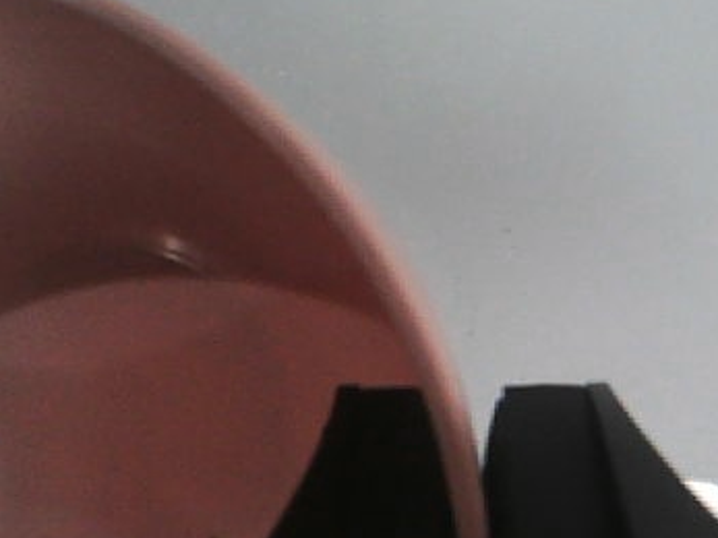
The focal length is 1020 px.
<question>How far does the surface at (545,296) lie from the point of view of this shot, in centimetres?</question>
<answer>25.1 centimetres.</answer>
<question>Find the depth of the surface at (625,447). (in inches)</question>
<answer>3.8 inches.</answer>
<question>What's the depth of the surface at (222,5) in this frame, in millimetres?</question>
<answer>254 millimetres.</answer>
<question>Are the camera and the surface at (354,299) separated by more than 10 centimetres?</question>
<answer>Yes.</answer>
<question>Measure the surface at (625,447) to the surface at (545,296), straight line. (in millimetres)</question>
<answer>157 millimetres.</answer>
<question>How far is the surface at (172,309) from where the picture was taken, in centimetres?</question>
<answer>16.8 centimetres.</answer>
